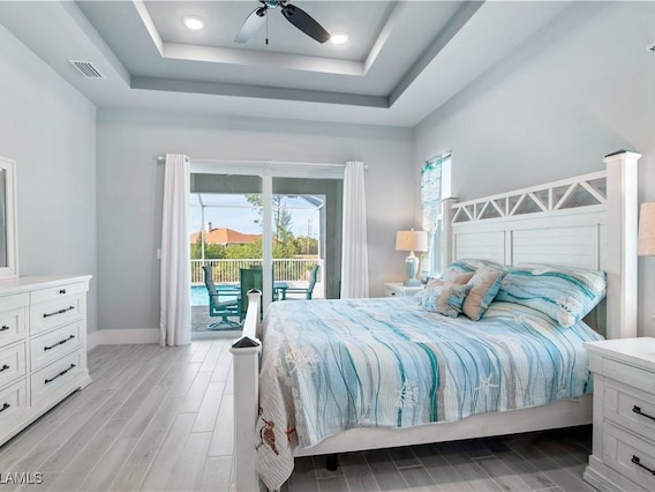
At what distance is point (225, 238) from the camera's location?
464 cm

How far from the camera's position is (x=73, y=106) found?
372 centimetres

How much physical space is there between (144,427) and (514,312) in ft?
8.32

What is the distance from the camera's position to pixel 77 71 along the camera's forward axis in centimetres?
333

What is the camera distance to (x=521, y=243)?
278 cm

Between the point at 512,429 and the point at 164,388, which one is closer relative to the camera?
the point at 512,429

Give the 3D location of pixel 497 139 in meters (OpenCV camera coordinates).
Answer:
(1.58, -0.99, 3.20)

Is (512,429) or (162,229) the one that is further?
(162,229)

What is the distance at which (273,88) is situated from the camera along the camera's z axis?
157 inches

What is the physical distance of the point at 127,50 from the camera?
10.7ft

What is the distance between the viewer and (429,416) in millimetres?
1701

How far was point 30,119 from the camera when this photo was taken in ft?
10.0

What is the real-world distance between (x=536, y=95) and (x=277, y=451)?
121 inches

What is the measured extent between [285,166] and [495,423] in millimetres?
3733

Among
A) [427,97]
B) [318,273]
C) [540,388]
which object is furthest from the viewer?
[318,273]

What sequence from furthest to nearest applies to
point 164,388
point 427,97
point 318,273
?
point 318,273
point 427,97
point 164,388

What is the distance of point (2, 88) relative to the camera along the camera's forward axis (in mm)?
2722

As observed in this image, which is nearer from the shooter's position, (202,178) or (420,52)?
(420,52)

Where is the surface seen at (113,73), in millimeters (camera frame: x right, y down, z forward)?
(-2067, -1666, 3384)

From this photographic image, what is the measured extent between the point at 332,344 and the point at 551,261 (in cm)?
179

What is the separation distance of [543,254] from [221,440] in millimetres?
2562

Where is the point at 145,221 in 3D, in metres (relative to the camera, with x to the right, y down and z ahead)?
(-2.26, -0.31, 4.36)

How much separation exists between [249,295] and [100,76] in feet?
8.84
